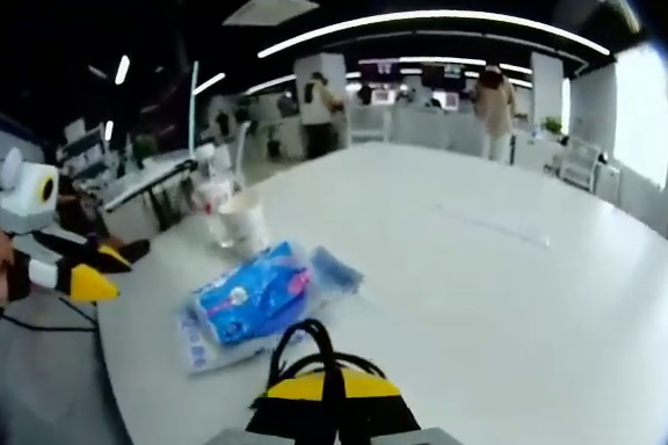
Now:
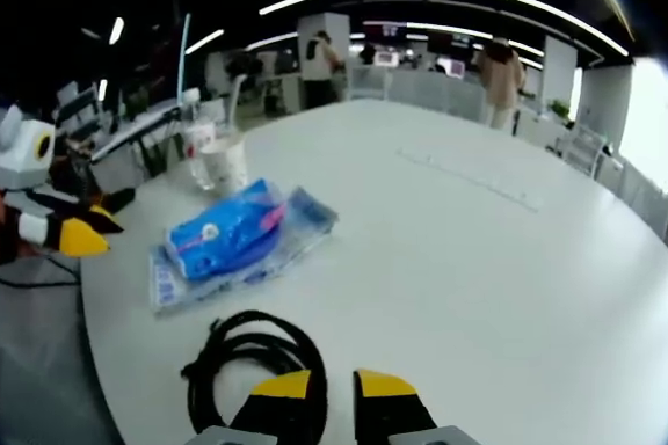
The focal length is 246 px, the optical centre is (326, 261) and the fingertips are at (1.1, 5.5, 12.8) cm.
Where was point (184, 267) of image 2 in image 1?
[215, 330]
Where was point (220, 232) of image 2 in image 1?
[249, 296]
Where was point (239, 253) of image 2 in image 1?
[270, 317]
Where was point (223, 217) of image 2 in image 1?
[250, 280]
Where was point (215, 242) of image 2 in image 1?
[244, 306]
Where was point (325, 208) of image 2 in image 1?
[350, 269]
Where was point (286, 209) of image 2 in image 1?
[311, 271]
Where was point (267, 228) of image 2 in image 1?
[295, 292]
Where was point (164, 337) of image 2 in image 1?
[199, 399]
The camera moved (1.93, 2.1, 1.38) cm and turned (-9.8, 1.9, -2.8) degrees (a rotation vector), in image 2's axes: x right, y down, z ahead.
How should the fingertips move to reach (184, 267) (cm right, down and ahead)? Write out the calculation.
In image 1: (215, 330)
Lens distortion: too large to triangulate
Depth ≈ 22.1 cm
Right of the camera ≈ -14.4 cm
Down from the camera ≈ 0.6 cm
From the fingertips = (right, down, depth) - fingertips = (-14.4, 0.6, 22.1) - (1.1, 5.5, 12.8) = (-15.5, -4.9, 9.3) cm
If I closed now, would that point be between the fingertips? no
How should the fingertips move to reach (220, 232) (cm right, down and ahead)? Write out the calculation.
In image 1: (249, 296)
Lens distortion: too large to triangulate
Depth ≈ 24.7 cm
Right of the camera ≈ -11.3 cm
Down from the camera ≈ -3.1 cm
From the fingertips = (right, down, depth) - fingertips = (-11.3, -3.1, 24.7) - (1.1, 5.5, 12.8) = (-12.4, -8.6, 11.9) cm
If I closed now, would that point be between the fingertips? no
